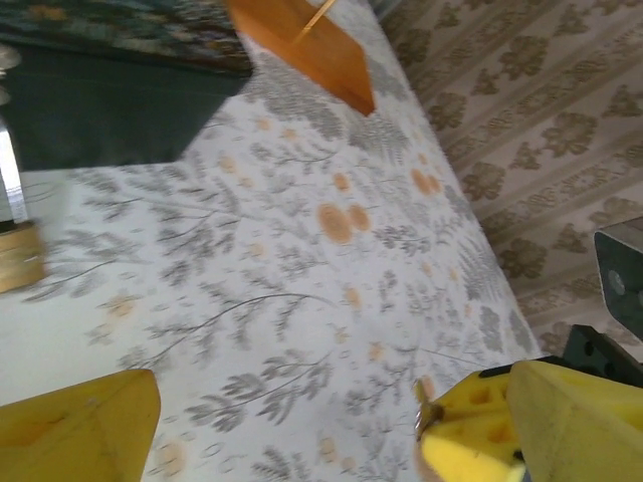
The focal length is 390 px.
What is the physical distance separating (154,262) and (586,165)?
1.941 ft

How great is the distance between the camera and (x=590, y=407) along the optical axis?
68mm

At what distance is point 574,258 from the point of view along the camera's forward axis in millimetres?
572

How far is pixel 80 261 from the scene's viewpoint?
0.187 m

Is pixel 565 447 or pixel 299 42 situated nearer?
pixel 565 447

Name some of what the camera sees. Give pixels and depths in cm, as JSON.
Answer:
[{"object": "padlock", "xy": [18, 257], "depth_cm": 15.4}]

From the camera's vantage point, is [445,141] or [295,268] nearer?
[295,268]

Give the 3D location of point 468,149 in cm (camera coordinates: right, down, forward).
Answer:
(24.3, -15.7, 66.0)

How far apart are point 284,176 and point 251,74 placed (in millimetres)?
125

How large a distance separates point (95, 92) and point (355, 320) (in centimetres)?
22.6

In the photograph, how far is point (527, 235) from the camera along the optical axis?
0.609 meters

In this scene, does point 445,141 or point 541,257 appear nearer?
point 541,257

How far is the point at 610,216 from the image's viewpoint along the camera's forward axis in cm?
54.1

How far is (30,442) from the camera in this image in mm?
67

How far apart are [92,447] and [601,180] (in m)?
0.653

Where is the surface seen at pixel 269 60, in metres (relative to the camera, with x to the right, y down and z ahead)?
(-0.054, -0.178, 0.384)

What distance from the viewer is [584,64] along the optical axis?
0.549 m

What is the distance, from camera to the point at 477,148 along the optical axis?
0.651m
